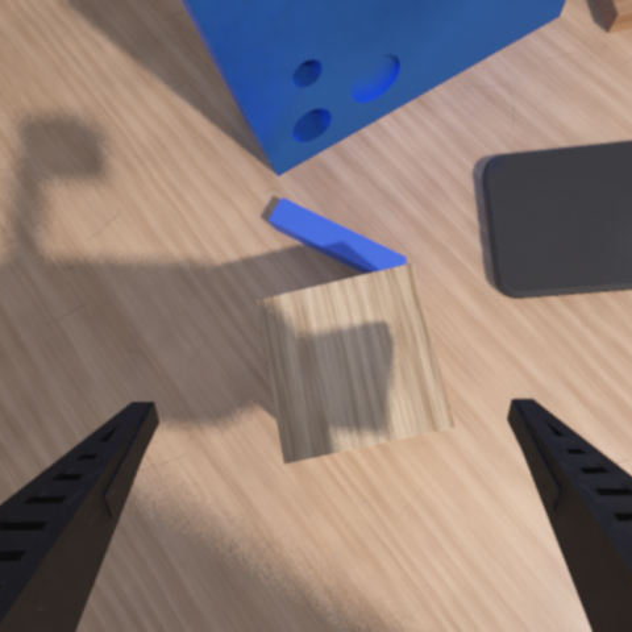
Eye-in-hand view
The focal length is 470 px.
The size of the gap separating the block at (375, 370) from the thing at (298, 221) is 8 millimeters.
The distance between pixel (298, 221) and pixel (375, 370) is 96 millimeters.
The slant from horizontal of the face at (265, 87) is 90°.
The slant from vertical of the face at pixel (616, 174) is 90°.
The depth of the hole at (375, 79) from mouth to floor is 4 millimeters.
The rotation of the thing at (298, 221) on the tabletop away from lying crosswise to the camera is 30°.
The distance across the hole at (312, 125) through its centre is 21 millimeters.
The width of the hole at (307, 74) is 13 millimeters.
